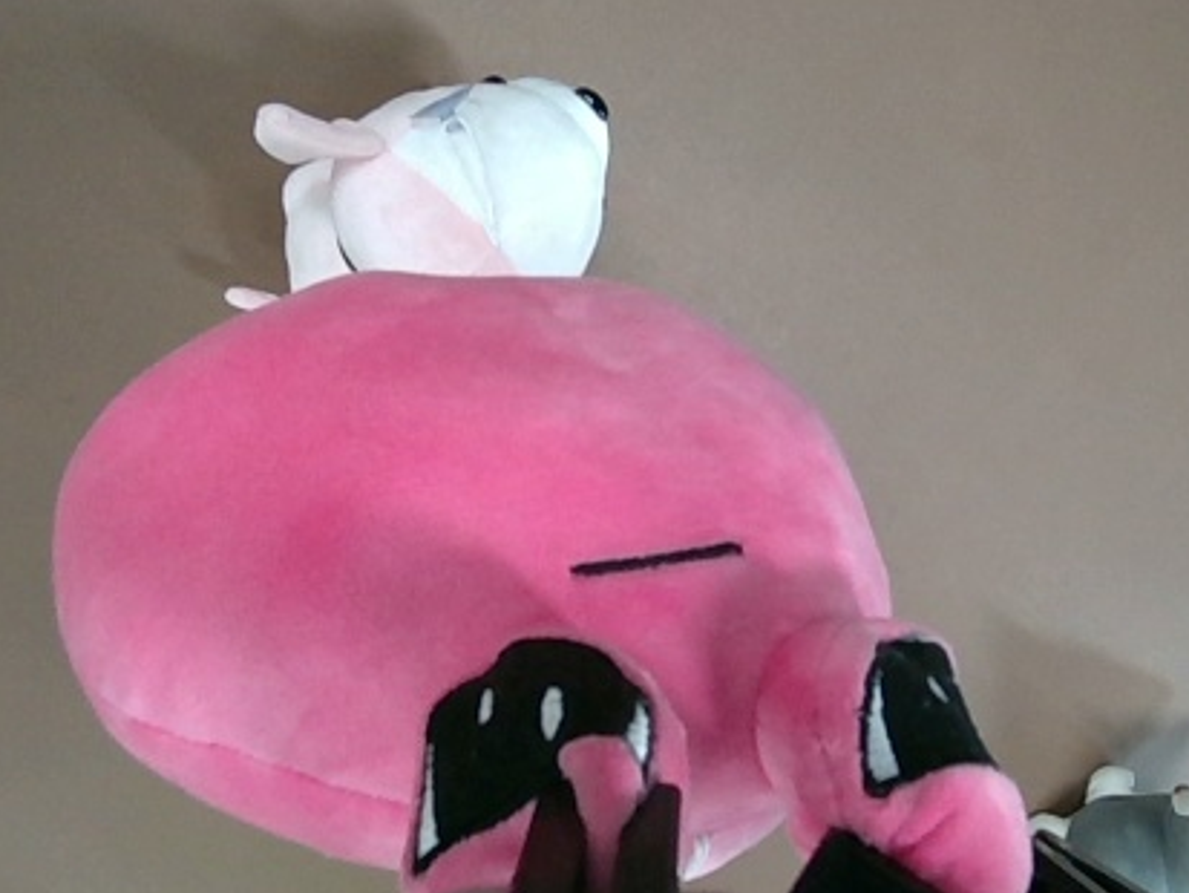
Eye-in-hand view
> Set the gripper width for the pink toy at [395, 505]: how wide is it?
15.9 cm.
